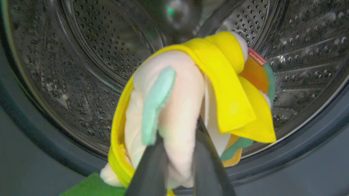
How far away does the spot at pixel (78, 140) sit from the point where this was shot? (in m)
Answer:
I'd say 0.171 meters.
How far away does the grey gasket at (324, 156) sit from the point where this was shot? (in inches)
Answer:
Approximately 6.3 inches.
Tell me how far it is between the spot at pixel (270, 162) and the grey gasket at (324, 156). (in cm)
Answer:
That's roughly 5.9 centimeters.
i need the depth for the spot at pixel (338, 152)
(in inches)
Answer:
Estimated at 6.0 inches.
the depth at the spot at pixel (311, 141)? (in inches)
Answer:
Looks like 7.1 inches.
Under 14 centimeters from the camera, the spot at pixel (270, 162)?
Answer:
no
